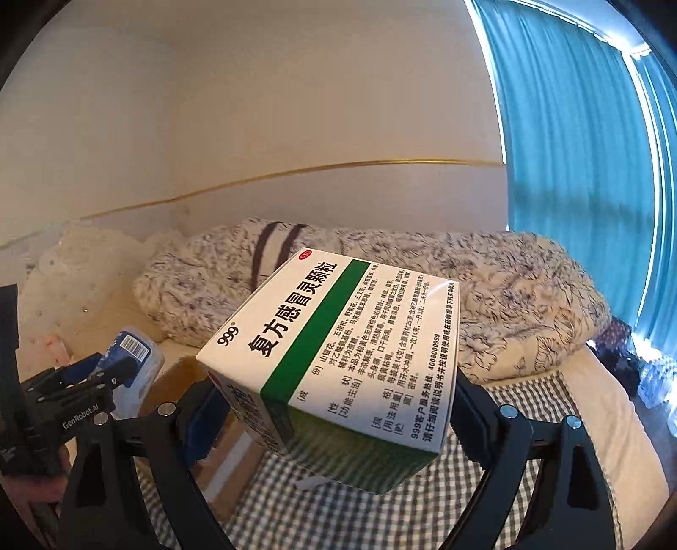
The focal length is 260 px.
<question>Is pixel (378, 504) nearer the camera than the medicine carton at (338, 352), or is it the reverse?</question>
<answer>I'd say the medicine carton at (338, 352).</answer>
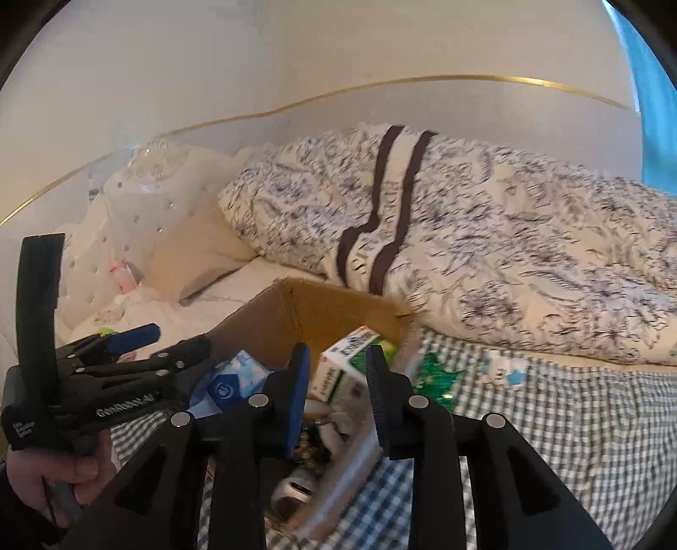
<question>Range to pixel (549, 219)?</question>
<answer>The camera is 17 in from pixel (549, 219).</answer>
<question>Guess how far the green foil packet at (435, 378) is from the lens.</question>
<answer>13 in, roughly.</answer>
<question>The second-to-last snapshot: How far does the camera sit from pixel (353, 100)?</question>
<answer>42 in.</answer>
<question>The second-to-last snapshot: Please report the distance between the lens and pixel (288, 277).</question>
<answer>Close to 4 in.</answer>
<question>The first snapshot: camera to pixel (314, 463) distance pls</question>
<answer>It's 4 in away.</answer>
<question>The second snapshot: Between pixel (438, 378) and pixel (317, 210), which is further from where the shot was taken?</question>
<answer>Pixel (317, 210) sits farther back.</answer>
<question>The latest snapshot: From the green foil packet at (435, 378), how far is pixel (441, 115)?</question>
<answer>It comes to 41 in.</answer>
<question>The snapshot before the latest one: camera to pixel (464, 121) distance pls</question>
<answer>Its depth is about 38 in.</answer>
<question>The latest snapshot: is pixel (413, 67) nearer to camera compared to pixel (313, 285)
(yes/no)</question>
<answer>No.</answer>
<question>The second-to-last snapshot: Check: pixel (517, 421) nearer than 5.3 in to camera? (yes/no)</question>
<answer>Yes.</answer>
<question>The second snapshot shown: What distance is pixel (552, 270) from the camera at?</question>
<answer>Looks like 14 in.</answer>
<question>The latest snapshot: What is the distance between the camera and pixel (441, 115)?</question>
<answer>34 in, roughly.</answer>
